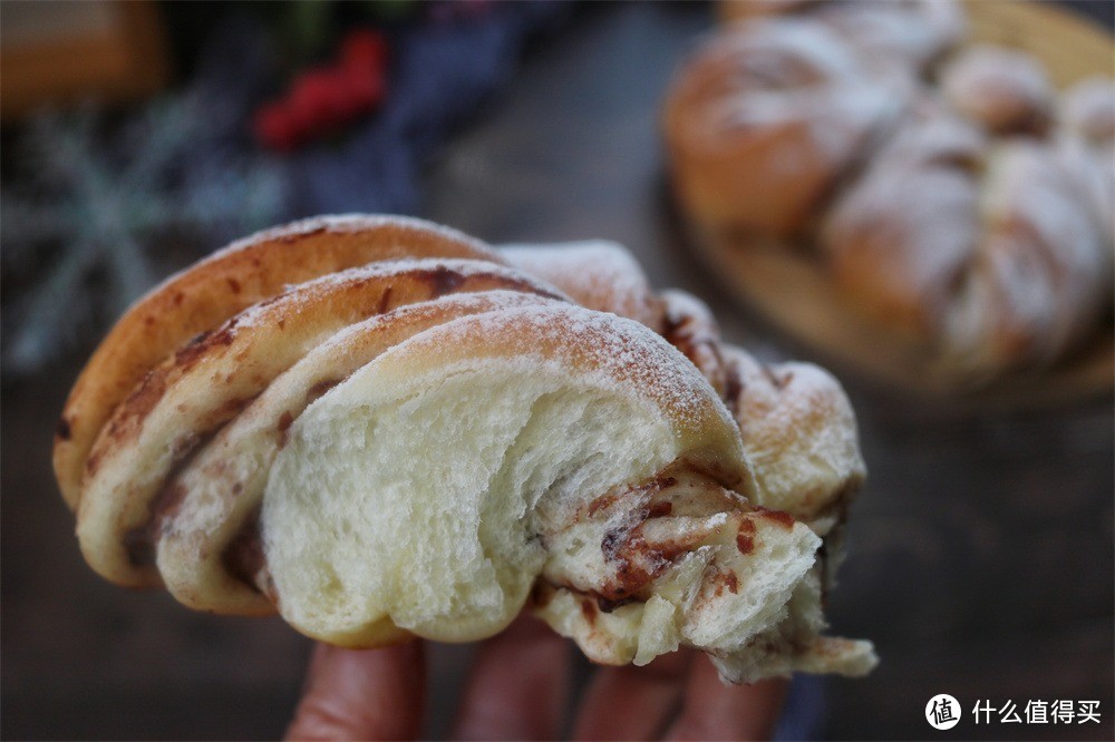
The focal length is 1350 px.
Q1. Depth to the bread at (478, 462), please. Answer in millimetres.
A1. Around 198 millimeters.

